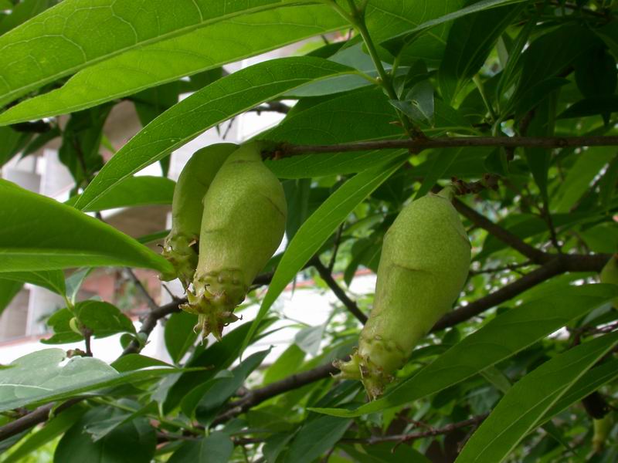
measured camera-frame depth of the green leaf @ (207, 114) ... 306mm
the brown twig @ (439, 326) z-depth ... 474mm
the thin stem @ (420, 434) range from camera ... 447mm
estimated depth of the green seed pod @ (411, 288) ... 280mm
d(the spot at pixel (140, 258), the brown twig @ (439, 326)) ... 225mm
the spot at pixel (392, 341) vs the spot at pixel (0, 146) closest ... the spot at pixel (392, 341)
